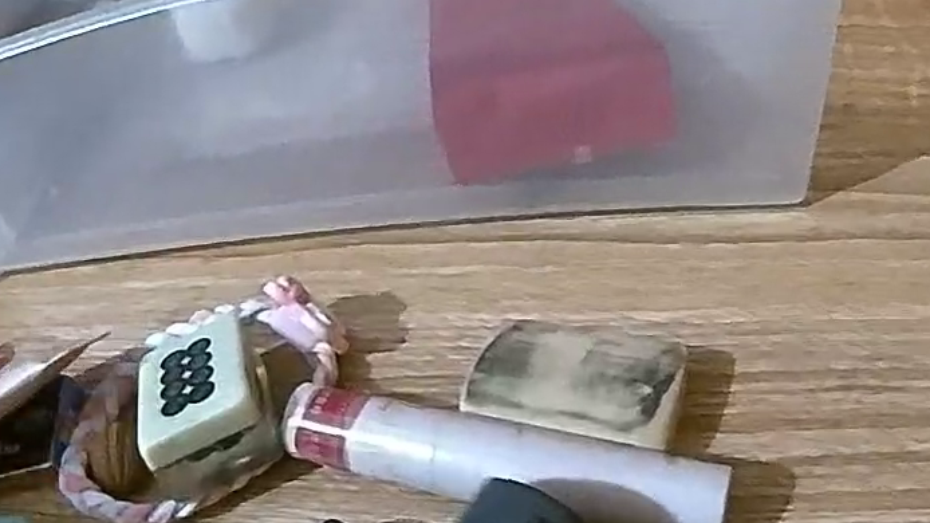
Would tapping the clutter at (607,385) from the left move it closer to the middle of the image?
(A) yes
(B) no
B
Poking the clutter so it moves away from the image's vertical centre line: right or left side?
(A) right
(B) left
B
